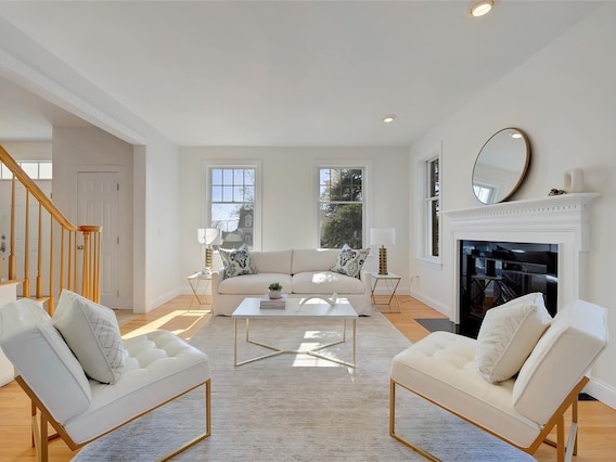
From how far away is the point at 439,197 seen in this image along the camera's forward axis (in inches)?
185

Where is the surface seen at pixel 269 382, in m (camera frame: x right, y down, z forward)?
(-0.30, 1.14, 2.44)

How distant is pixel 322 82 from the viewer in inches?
127

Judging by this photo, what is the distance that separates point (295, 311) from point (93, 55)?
9.12 feet

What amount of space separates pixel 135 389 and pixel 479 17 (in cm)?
311

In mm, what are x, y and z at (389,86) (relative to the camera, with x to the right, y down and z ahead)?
(826, -1476, 3354)

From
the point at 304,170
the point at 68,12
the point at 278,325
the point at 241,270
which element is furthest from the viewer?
the point at 304,170

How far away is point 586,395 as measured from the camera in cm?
235

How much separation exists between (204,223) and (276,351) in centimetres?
330

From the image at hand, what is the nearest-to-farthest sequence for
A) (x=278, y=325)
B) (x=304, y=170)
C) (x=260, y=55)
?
(x=260, y=55) → (x=278, y=325) → (x=304, y=170)

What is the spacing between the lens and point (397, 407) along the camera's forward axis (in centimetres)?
213

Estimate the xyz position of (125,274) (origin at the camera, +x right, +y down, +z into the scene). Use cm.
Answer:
(-271, 65, 469)

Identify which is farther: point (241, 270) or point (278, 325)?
point (241, 270)

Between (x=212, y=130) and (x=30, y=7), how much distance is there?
8.75 feet

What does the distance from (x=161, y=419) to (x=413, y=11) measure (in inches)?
121

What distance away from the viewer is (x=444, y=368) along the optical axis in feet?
5.60

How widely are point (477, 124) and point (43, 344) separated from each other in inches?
163

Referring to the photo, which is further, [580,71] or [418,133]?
[418,133]

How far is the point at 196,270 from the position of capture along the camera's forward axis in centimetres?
564

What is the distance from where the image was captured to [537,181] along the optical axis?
9.30ft

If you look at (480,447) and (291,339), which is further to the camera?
(291,339)

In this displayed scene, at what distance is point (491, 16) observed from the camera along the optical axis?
2.30m

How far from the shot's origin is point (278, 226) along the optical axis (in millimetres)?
5685
